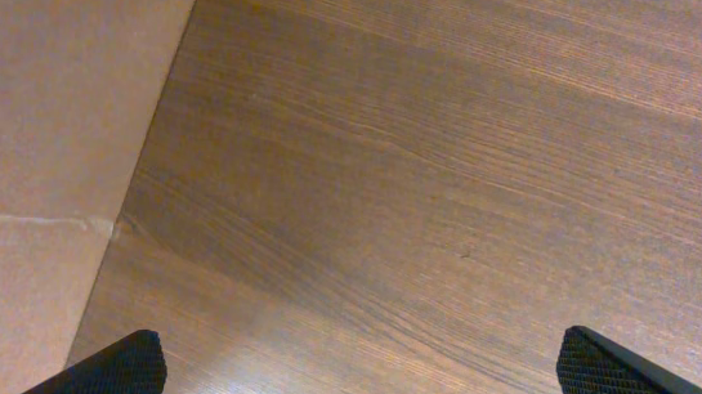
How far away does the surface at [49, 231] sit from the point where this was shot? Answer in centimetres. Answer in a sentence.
Measured from the camera, the surface at [49, 231] is 39.5 cm away.
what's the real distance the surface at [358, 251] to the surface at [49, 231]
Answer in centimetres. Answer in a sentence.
As the crow flies, the surface at [358, 251] to the surface at [49, 231] is 28.9 cm.
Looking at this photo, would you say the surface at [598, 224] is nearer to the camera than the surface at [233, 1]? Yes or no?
yes
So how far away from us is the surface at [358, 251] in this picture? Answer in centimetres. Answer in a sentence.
The image puts the surface at [358, 251] at a depth of 39.7 cm.
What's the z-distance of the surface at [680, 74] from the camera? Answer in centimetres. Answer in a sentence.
The distance between the lens and the surface at [680, 74] is 35.0 cm.
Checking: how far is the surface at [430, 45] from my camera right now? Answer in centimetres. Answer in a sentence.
The surface at [430, 45] has a depth from the camera of 40.1 cm.
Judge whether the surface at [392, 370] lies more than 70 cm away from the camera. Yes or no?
no
